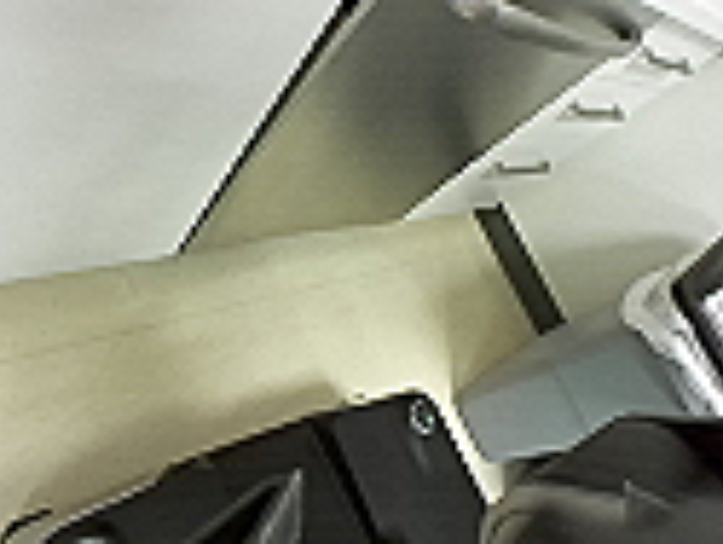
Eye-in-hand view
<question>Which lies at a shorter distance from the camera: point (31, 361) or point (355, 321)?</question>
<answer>Should be point (31, 361).</answer>
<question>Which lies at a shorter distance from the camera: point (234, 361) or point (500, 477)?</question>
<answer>Should be point (234, 361).</answer>
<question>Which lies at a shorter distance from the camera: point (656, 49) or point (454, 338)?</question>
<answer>Should be point (656, 49).</answer>
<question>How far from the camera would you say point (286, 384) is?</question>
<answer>Approximately 44.0 inches.</answer>
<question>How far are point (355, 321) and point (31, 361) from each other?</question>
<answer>Straight line: 26.7 inches.</answer>
